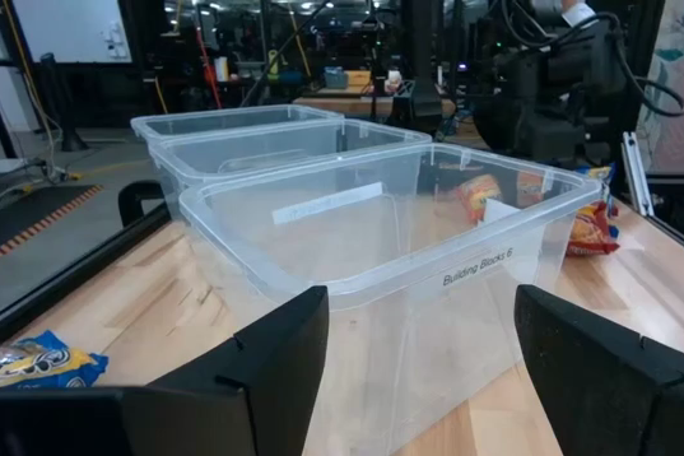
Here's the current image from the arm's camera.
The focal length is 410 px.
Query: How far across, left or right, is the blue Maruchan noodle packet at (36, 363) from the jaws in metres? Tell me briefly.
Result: For the blue Maruchan noodle packet at (36, 363): 0.250 m left.
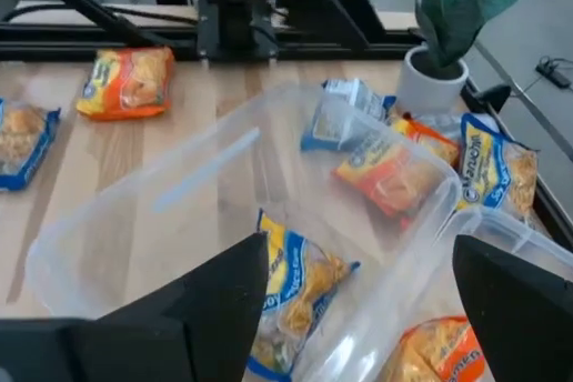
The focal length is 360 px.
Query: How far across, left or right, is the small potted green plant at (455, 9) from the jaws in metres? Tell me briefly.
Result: For the small potted green plant at (455, 9): 0.141 m right.
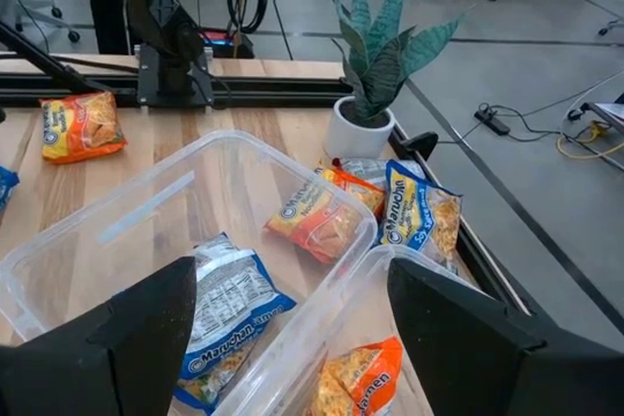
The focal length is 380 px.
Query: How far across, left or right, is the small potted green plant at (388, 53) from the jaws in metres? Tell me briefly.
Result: For the small potted green plant at (388, 53): 0.153 m right.
